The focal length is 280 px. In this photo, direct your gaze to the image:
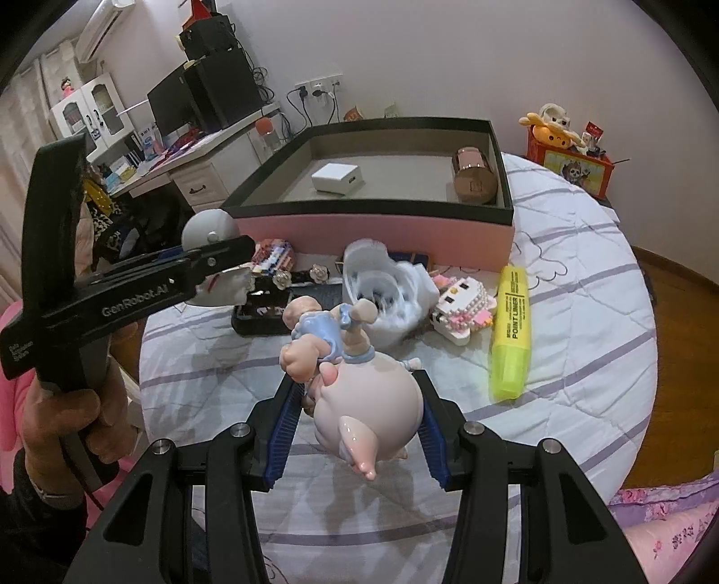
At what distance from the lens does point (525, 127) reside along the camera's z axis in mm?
796

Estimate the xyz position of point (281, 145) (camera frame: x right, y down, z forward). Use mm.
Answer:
(-320, -715, 1042)

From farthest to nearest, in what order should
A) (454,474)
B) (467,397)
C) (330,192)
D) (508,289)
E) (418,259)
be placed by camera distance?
(330,192) > (418,259) > (508,289) > (467,397) > (454,474)

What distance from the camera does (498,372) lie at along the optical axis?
0.482 ft

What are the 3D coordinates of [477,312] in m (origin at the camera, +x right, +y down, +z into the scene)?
(0.077, 0.003, 0.163)

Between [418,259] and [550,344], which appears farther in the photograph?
[418,259]

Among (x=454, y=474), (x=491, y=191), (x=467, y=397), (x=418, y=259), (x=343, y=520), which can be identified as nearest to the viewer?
(x=454, y=474)

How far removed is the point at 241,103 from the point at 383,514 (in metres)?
1.401

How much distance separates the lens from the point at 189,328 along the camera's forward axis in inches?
9.48

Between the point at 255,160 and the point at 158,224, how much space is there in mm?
816

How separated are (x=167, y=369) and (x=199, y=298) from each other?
0.361 ft

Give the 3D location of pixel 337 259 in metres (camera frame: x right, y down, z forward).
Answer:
(-0.015, -0.044, 0.251)

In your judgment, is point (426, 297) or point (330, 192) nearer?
point (426, 297)

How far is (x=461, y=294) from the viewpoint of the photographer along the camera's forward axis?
17.1cm

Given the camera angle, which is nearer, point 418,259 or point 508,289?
point 508,289

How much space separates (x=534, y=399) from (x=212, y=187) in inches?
47.70

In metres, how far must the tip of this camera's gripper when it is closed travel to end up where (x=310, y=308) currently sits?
0.042

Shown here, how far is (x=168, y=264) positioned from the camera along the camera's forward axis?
108mm

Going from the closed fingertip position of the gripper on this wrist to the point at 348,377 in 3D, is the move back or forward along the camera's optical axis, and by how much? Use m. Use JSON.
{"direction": "back", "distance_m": 0.040}

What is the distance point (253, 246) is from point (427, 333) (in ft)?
0.428

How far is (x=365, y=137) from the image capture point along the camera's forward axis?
0.361 metres

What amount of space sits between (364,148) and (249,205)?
0.758 feet

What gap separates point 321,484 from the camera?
13.8 cm

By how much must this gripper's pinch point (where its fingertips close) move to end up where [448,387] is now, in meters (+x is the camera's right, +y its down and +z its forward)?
(0.057, 0.012, 0.030)

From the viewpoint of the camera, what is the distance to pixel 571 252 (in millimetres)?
194

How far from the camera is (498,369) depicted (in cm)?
14.8

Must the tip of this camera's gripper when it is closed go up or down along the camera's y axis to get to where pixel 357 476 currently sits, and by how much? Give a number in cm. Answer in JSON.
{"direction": "down", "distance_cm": 6.0}
